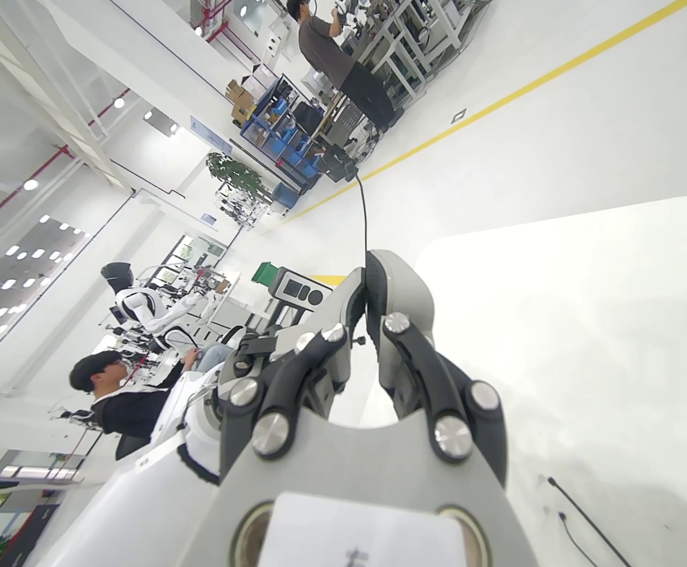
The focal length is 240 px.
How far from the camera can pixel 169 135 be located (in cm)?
559.4

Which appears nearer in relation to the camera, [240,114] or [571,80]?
[571,80]

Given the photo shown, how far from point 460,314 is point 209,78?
223.75 inches

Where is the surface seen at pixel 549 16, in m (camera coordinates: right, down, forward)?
(1.544, -2.075, 1.985)

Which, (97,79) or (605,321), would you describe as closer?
(605,321)

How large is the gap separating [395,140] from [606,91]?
2.103 meters

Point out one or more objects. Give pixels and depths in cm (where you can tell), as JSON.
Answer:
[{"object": "black zip tie", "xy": [364, 216]}, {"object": "green plant", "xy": [232, 171], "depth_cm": 501.3}]

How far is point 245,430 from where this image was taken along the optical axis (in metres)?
0.062

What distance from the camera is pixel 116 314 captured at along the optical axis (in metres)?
2.017

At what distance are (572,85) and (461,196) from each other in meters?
0.869

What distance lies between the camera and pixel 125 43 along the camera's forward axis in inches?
139.63

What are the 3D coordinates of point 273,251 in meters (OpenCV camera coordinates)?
(-1.667, -0.261, 4.392)

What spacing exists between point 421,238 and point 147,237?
677.7 centimetres

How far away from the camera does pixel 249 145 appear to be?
14.620 ft

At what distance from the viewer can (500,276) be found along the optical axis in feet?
1.133

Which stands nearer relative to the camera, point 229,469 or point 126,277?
point 229,469

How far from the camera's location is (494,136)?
172.6 centimetres

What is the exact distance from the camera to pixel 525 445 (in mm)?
234
